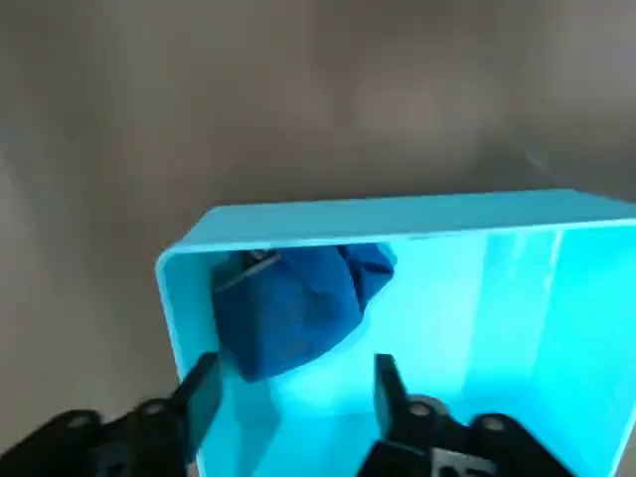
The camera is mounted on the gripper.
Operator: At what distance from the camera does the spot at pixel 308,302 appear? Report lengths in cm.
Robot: 30.6 cm, roughly.
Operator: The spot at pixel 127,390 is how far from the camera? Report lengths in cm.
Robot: Close to 34.2 cm.
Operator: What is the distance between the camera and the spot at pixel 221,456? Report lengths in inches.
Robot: About 11.1 in.
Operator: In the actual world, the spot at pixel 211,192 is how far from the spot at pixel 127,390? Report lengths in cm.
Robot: That's roughly 20.0 cm.
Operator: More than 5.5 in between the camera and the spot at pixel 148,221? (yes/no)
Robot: yes
